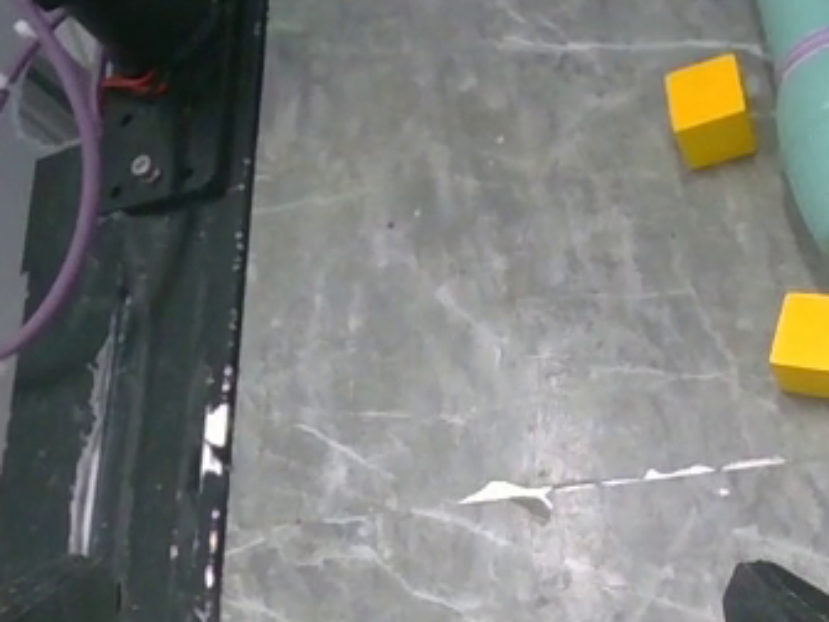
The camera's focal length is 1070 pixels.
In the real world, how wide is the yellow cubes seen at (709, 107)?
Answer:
0.026 meters
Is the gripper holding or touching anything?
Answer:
No, the gripper does not appear to be holding or touching any object.
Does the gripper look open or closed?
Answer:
Open, with its fingers far apart
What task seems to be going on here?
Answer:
Probably picking up yellow blocks
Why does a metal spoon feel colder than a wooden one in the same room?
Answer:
Metal conducts heat away from your hand faster than wood does.
